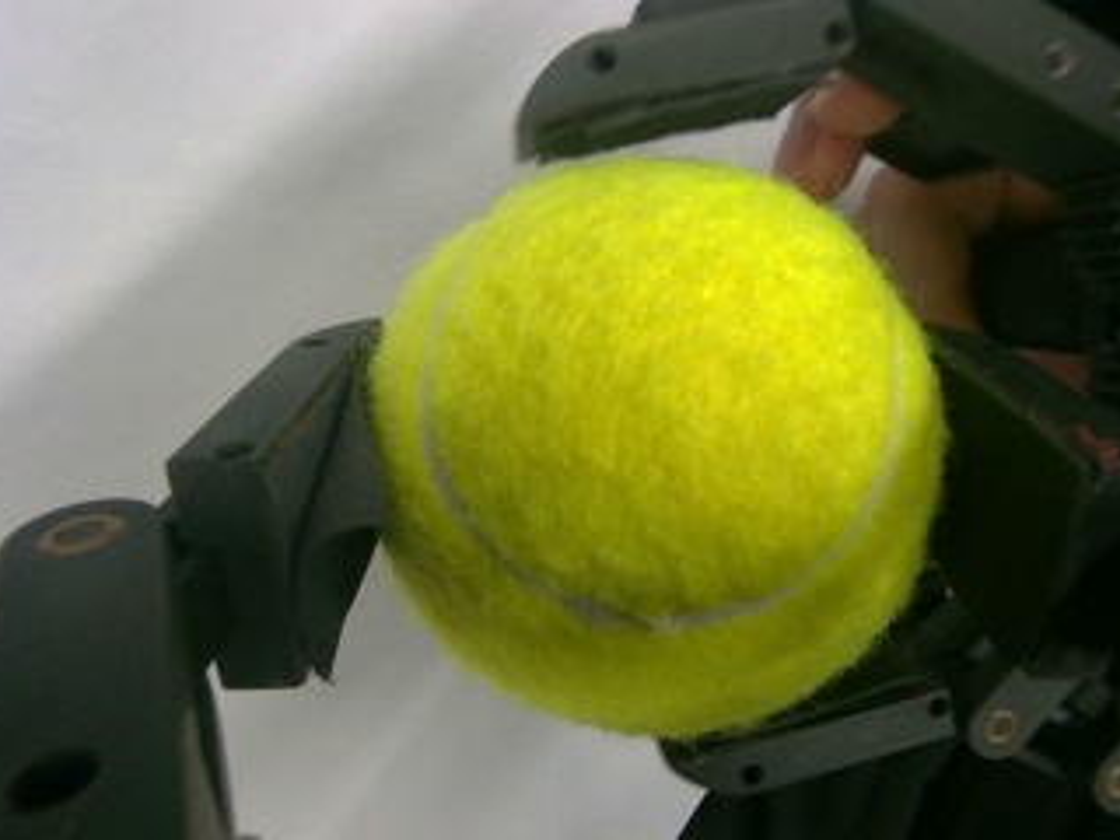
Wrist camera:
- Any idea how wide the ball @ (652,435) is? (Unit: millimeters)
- 61 millimeters
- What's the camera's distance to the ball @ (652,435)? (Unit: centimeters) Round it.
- 7 centimeters
